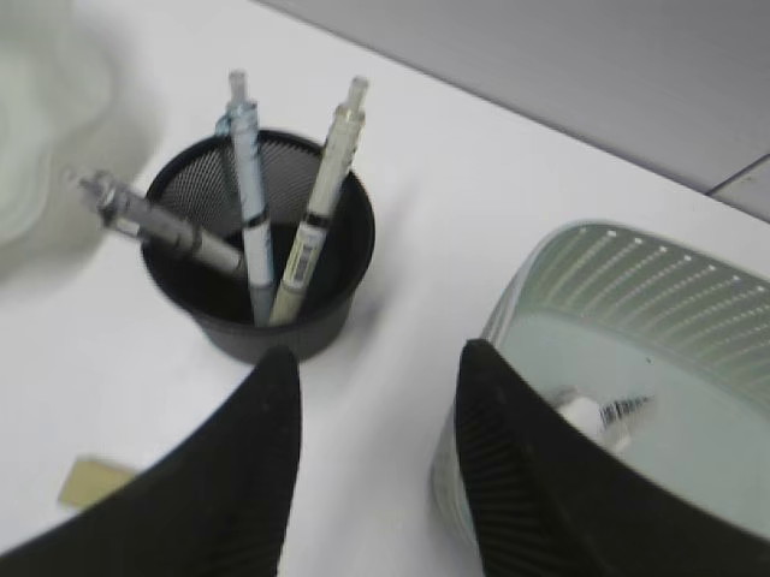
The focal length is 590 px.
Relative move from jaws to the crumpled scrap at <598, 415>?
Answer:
right: 0.113m, down: 0.123m, forward: 0.143m
